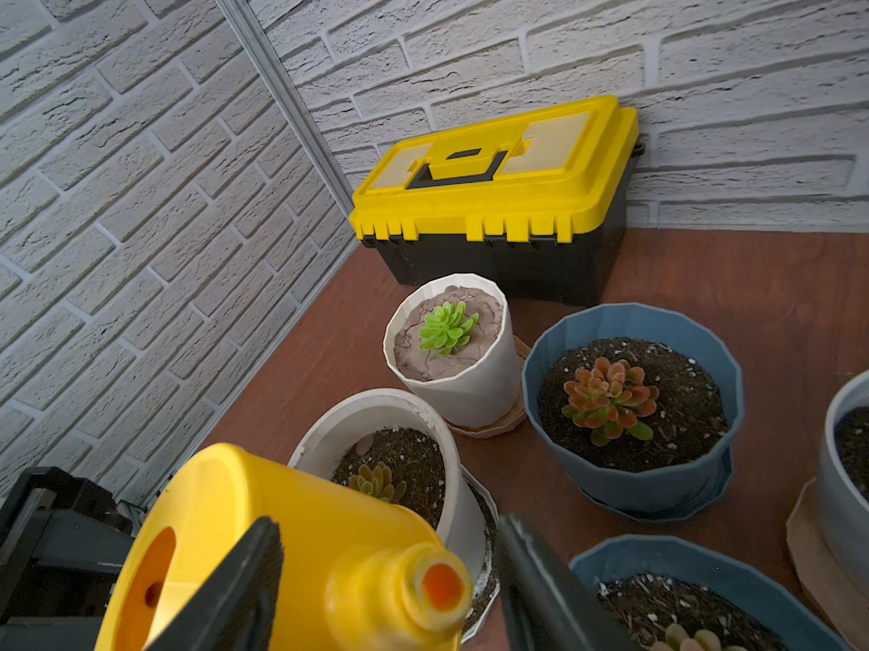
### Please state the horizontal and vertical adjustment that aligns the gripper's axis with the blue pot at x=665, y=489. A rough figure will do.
The sideways and vertical offset from the gripper's axis to the blue pot at x=665, y=489 is 7 inches to the right and 4 inches down.

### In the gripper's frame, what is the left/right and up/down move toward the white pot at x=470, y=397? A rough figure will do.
It's 3 inches to the right and 5 inches down.

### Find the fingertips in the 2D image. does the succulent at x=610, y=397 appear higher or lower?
The succulent at x=610, y=397 is higher in the 2D image.

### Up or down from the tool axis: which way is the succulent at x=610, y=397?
In the end effector's frame, pointing straight at the succulent at x=610, y=397 requires the gripper to move down.

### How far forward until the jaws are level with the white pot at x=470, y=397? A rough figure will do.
Close to 9 inches.

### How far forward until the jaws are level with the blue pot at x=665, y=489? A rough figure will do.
Close to 5 inches.

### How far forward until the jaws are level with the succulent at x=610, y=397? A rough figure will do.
Close to 7 inches.

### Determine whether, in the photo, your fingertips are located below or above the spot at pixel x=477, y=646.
In the photo, the fingertips are above the spot at pixel x=477, y=646.

